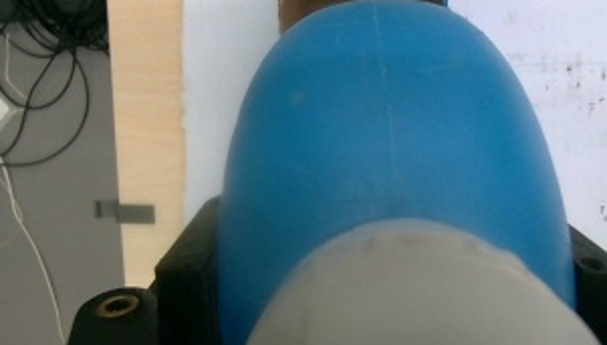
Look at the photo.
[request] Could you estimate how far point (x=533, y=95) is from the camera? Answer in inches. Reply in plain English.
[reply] Measured from the camera, point (x=533, y=95) is 16.0 in away.
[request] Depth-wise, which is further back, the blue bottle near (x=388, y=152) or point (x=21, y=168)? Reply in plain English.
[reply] Between the blue bottle near (x=388, y=152) and point (x=21, y=168), the object deeper in the scene is point (x=21, y=168).
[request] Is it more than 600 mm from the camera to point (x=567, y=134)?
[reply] Nope.
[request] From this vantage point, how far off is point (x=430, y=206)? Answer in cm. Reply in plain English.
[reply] The camera sees point (x=430, y=206) at a depth of 7.3 cm.
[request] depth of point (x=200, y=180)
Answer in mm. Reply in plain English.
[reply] From the viewpoint of this photo, point (x=200, y=180) is 466 mm away.
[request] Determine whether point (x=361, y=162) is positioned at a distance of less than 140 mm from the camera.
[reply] Yep.
